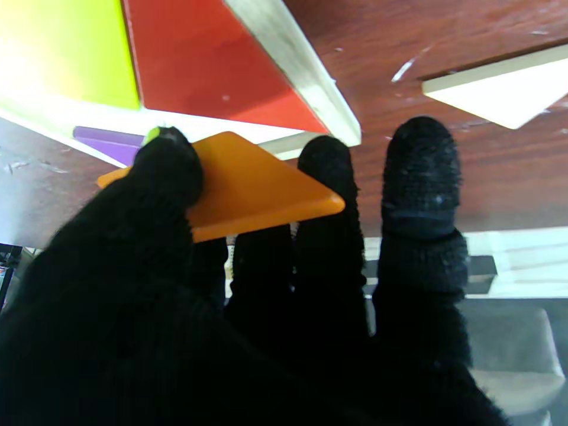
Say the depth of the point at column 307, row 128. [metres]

Looks like 0.164m.

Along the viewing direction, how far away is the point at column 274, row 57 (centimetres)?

Roughly 11.9cm.

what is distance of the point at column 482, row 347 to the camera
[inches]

Approximately 16.2in.

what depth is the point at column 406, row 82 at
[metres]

It's roughly 0.148m from the lens.

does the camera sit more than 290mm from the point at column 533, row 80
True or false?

False.

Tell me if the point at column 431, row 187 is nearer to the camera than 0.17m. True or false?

True.

